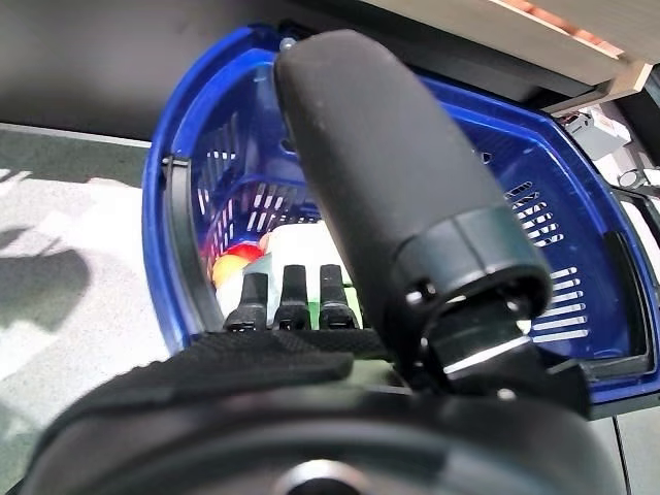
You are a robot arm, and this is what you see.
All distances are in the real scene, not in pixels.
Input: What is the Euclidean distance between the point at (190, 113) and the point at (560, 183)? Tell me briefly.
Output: Best guess: 33.9 centimeters.
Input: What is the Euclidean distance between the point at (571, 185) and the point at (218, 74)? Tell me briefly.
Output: Best guess: 33.1 centimeters.
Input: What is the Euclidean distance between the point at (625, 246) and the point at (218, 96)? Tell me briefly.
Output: Best guess: 35.8 centimeters.
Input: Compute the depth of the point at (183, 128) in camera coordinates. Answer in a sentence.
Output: It's 22.2 centimeters away.
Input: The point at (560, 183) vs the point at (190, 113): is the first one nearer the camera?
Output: No
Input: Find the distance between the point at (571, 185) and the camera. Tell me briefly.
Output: Roughly 30.3 centimeters.
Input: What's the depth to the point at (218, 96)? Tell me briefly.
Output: Depth: 23.6 centimeters.
